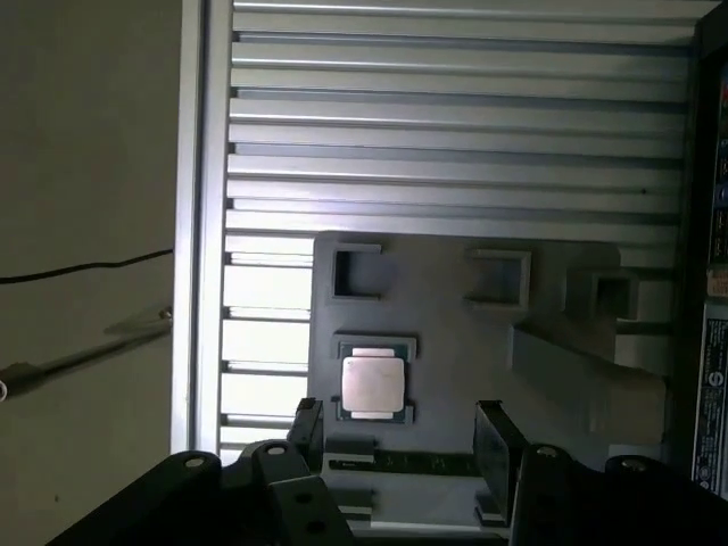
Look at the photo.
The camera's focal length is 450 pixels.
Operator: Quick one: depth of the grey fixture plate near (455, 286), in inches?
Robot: 12.5 in
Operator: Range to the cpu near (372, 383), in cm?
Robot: 30.6 cm
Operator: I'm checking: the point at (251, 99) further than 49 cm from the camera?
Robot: no
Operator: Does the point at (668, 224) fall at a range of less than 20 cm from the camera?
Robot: no
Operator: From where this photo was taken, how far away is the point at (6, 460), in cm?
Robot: 117.8 cm
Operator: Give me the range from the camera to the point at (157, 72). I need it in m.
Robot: 1.123 m
